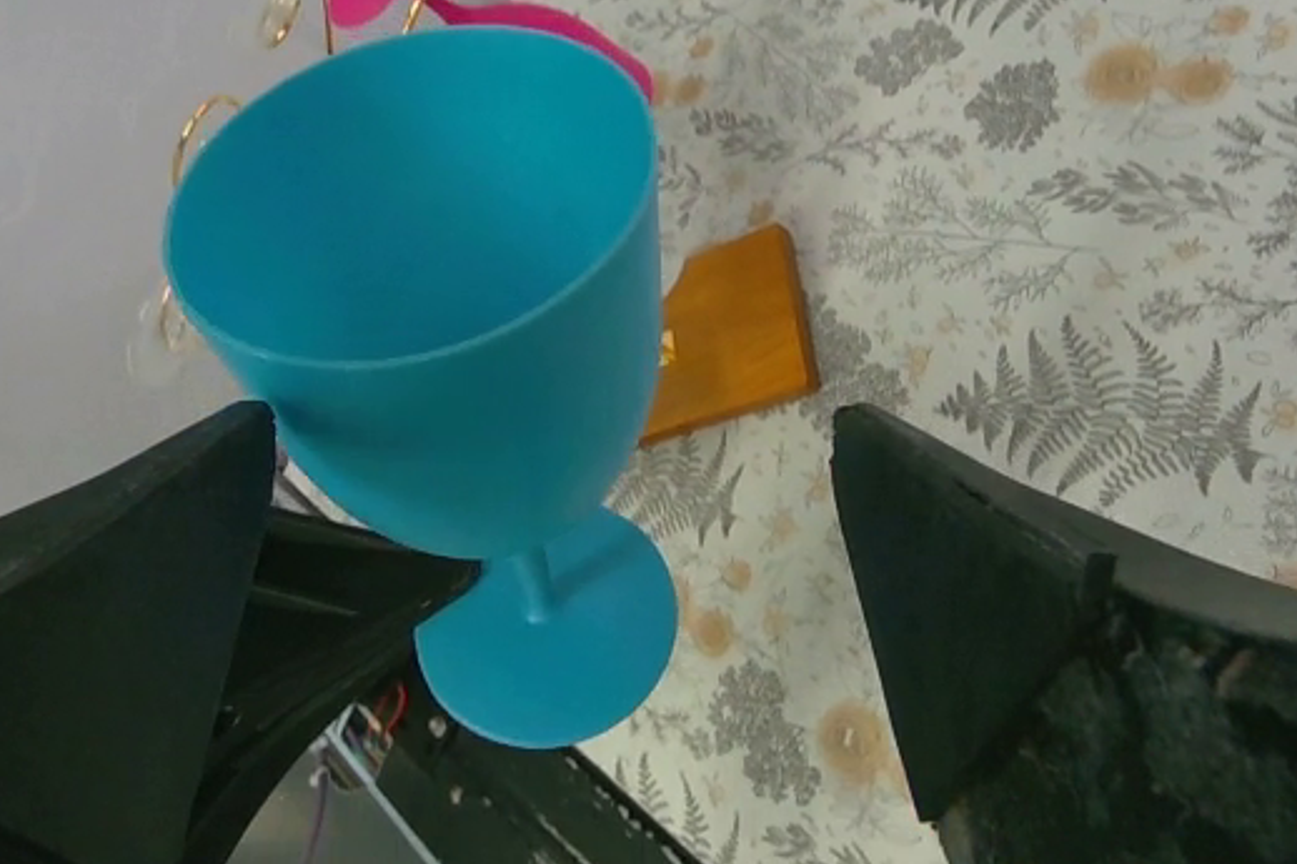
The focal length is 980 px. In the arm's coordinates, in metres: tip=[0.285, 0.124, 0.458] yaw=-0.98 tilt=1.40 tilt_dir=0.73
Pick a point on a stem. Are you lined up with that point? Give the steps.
Stem: pixel (534, 577)
Spot straight below the gripper: (552, 408)
Offset right in the picture ~ -0.085 m
Offset up in the picture ~ -0.002 m
Picture right, in the arm's axes = (cos(yaw), sin(yaw)) = (cos(-0.98), sin(-0.98)) = (0.557, -0.830)
Picture up, in the arm's axes = (-sin(yaw), cos(yaw)) = (0.830, 0.557)
Move = offset right * picture right + offset up * picture up = -0.085 * (0.557, -0.830) + (-0.002) * (0.830, 0.557) = (-0.049, 0.069) m
New position = tip + move = (0.285, 0.124) + (-0.049, 0.069) = (0.236, 0.193) m
Distance to move = sqrt((-0.049)**2 + 0.069**2) = 0.085 m
Lined up (within 0.02 m)? 0.085 >= 0.02, so no
